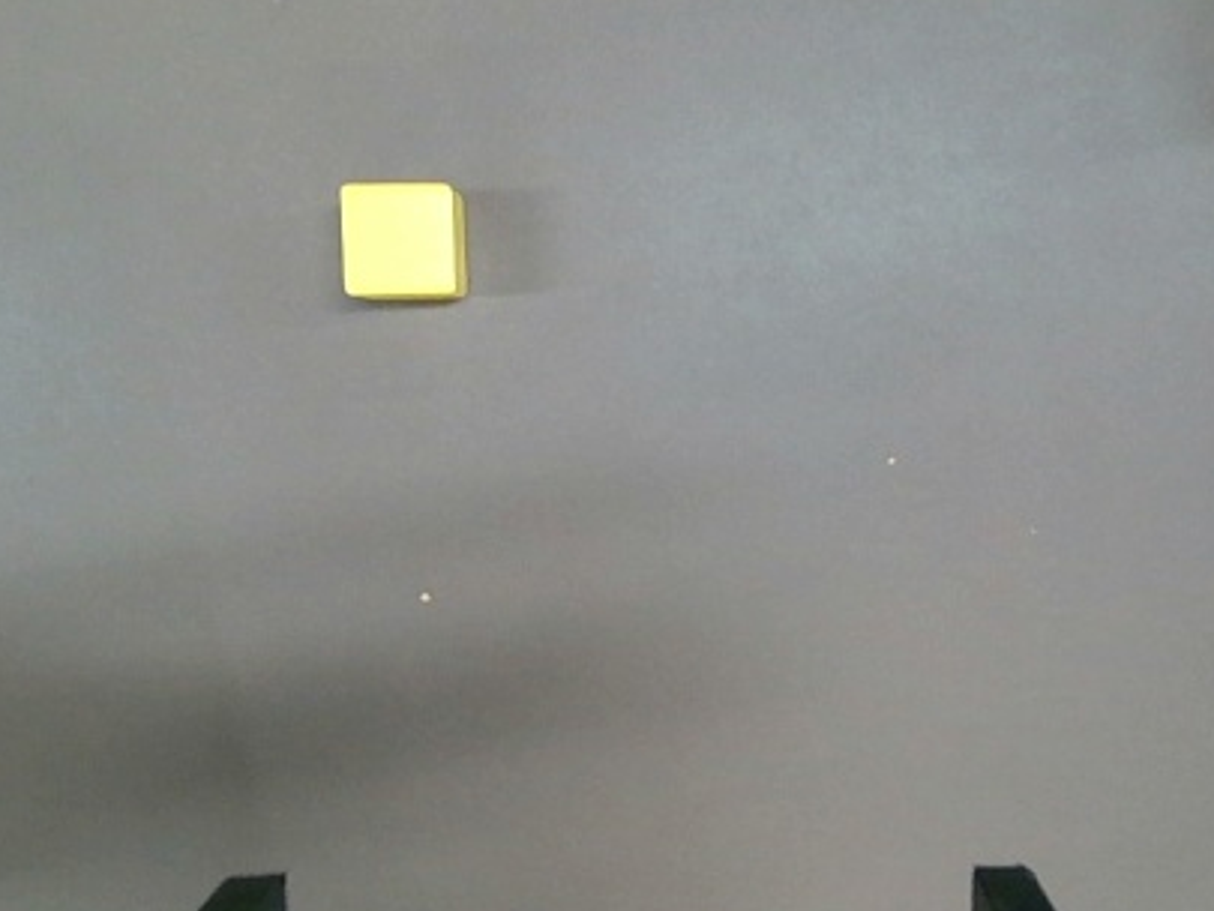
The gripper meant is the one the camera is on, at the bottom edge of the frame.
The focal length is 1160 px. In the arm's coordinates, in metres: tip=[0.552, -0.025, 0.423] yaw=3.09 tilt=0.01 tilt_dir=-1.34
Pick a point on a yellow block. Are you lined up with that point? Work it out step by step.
Yellow block: pixel (406, 232)
Spot straight below the gripper: (681, 496)
Gap right in the image: about -0.121 m
Gap up in the image: about 0.128 m
Image right, in the arm's axes = (cos(yaw), sin(yaw)) = (cos(3.09), sin(3.09)) = (-0.999, 0.052)
Image up, in the arm's axes = (-sin(yaw), cos(yaw)) = (-0.052, -0.999)
Move = gap right * image right + gap up * image up = -0.121 * (-0.999, 0.052) + 0.128 * (-0.052, -0.999) = (0.114, -0.134) m
Goal = tip + move = (0.552, -0.025) + (0.114, -0.134) = (0.666, -0.159) m
Length of the move = sqrt(0.114^2 + (-0.134)^2) = 0.176 m
Lined up (within 0.02 m)? 0.176 >= 0.02, so no
